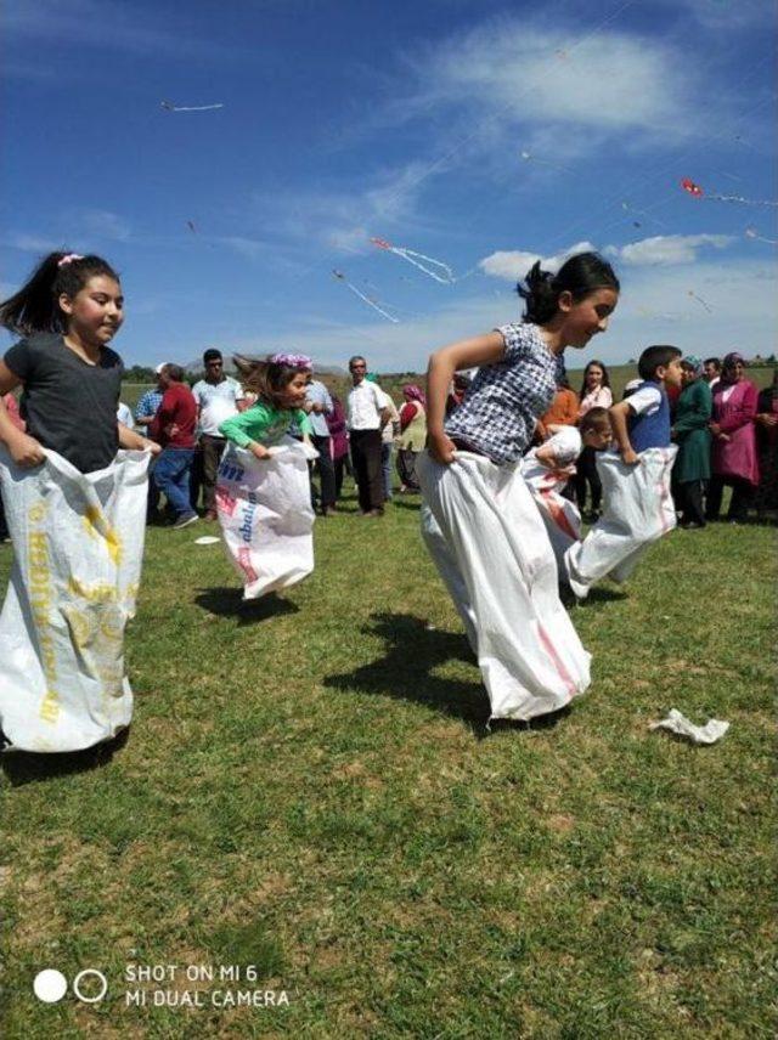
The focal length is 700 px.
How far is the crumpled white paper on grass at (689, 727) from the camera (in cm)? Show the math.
Edges: (651, 722), (722, 739)
Physical size ~ 34.1 cm
Apparent size = sqrt((722 - 651)**2 + (739 - 722)**2) = 73 px
Depth = focal length * physical size / apparent size = 700 * 34.1 / 73 = 327.0 cm
